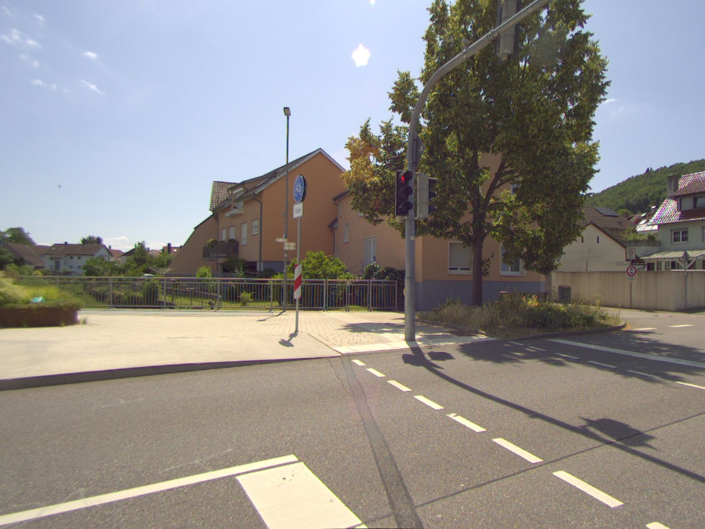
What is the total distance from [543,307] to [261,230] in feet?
71.5

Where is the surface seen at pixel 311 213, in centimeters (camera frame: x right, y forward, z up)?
(-286, 3097, 348)

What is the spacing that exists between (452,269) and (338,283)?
17.7ft

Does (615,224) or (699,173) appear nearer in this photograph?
(699,173)

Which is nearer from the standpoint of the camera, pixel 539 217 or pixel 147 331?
pixel 147 331

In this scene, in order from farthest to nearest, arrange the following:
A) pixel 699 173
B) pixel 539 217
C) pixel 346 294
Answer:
pixel 699 173
pixel 346 294
pixel 539 217

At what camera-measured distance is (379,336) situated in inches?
357

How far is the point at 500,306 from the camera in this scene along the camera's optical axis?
38.3ft

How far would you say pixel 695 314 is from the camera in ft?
57.5

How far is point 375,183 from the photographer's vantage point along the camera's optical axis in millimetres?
12255

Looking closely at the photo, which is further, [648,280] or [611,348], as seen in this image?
[648,280]

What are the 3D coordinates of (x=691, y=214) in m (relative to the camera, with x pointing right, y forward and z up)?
(30.19, 37.07, 4.27)

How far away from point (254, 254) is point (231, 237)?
149 inches

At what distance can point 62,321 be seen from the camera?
10.5 meters

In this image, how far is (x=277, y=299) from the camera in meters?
21.0

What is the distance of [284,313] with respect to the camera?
16120 mm

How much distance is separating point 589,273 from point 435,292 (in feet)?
44.5

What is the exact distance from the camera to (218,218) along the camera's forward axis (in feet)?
125

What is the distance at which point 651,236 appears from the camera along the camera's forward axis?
40343mm

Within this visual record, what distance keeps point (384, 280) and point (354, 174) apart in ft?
25.2

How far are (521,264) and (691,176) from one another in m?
36.8

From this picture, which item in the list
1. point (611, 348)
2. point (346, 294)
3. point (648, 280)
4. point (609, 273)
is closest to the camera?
point (611, 348)

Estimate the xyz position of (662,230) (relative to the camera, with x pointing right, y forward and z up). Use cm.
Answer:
(2983, 4019, 317)
